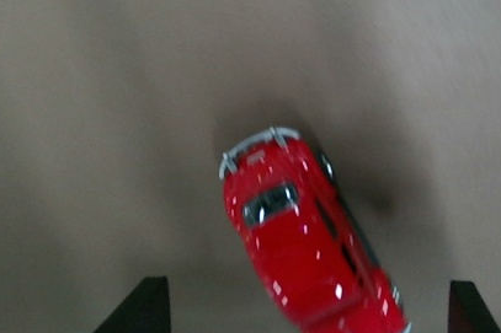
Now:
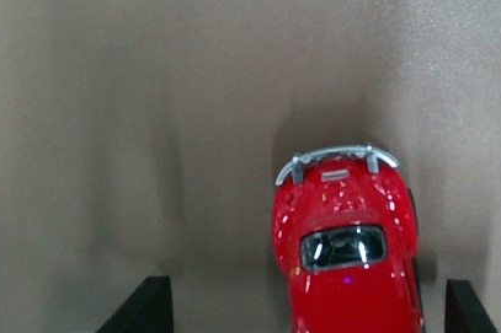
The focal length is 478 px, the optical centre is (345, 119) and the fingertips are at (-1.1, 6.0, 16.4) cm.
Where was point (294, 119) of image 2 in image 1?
[222, 128]
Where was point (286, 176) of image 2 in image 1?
[224, 169]
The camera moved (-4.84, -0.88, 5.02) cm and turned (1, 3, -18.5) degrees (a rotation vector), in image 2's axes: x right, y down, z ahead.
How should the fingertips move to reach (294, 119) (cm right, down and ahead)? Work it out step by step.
Match in image 1: (222, 128)
Lens distortion: small
Corrected for the turn = (222, 128) rotated by (-1, -3, 18.5) degrees = (198, 92)
Shift in x = 198 − 294 = -96 px
Pixels from centre = 198 − 345 = -147 px
Depth = (focal length × move right − pixels from centre × move ahead) ÷ shift = (478 × (-4.84) − (-147) × 5.02) ÷ (-96) = (-2313.52 − (-737.94)) ÷ (-96) = -1575.58 ÷ (-96) = 16.4 cm
Right of the camera = (x − centre x) × depth ÷ focal length = (294 − 345) × 16.4 ÷ 478 = -1.7 cm
Down from the camera = (y − centre y) × depth ÷ focal length = (119 − 119) × 16.4 ÷ 478 = 0.0 cm
Offset = (right, down, depth) − fingertips = (-1.7, 0.0, 16.4) − (-1.1, 6.0, 16.4) = (-0.6, -6.0, 0.0) cm
Would closing now pinch that exact spot? no
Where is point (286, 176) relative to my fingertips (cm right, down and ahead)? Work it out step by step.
Match in image 1: (224, 169)
Lens distortion: small
Corrected for the turn = (224, 169) rotated by (-1, -3, 18.5) degrees = (186, 132)
Shift in x = 186 − 286 = -100 px
Pixels from centre = 186 − 345 = -159 px
Depth = (focal length × move right − pixels from centre × move ahead) ÷ shift = (478 × (-4.84) − (-159) × 5.02) ÷ (-100) = (-2313.52 − (-798.18)) ÷ (-100) = -1515.34 ÷ (-100) = 15.2 cm
Right of the camera = (x − centre x) × depth ÷ focal length = (286 − 345) × 15.2 ÷ 478 = -1.9 cm
Down from the camera = (y − centre y) × depth ÷ focal length = (176 − 119) × 15.2 ÷ 478 = 1.8 cm
Offset = (right, down, depth) − fingertips = (-1.9, 1.8, 15.2) − (-1.1, 6.0, 16.4) = (-0.8, -4.2, -1.2) cm
Would closing now pinch that exact spot? no
